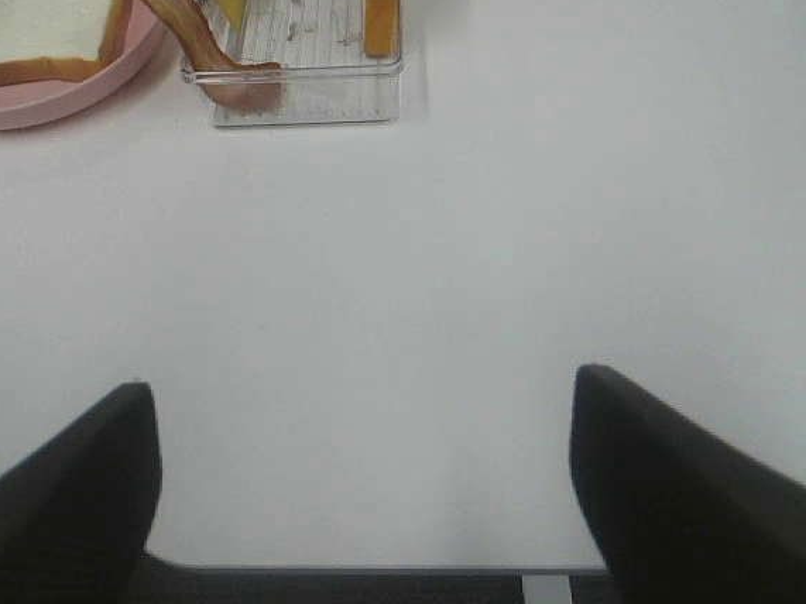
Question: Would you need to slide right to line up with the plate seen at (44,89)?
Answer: No.

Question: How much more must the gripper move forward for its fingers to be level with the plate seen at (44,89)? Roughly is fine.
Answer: ~38 centimeters.

